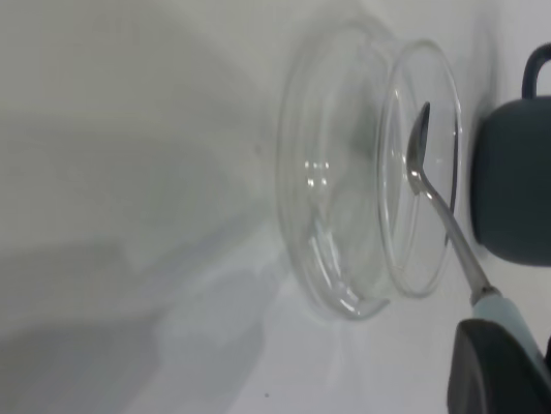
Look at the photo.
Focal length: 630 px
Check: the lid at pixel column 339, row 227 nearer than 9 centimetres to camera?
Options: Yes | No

No

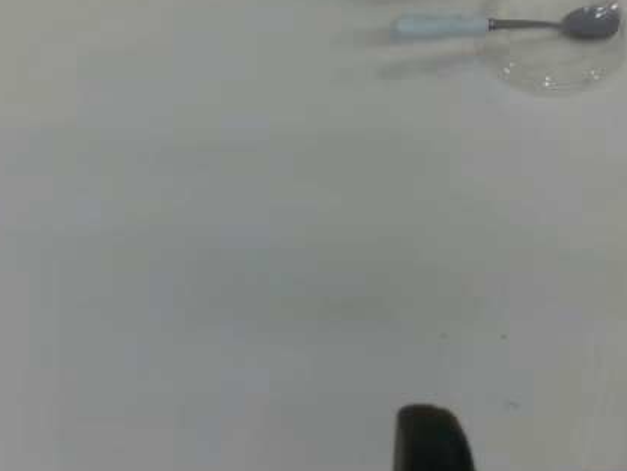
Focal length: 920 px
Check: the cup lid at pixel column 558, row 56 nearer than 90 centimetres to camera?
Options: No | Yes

Yes

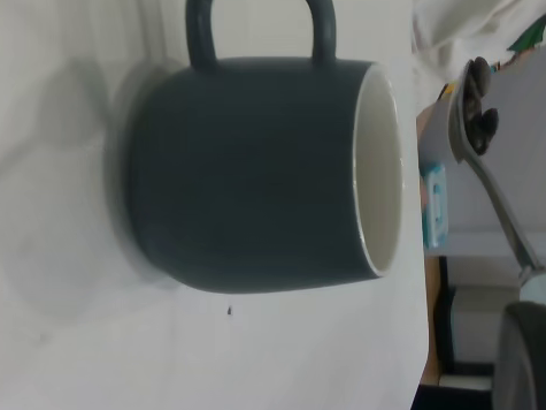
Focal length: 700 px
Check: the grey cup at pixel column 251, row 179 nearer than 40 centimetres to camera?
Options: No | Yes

Yes

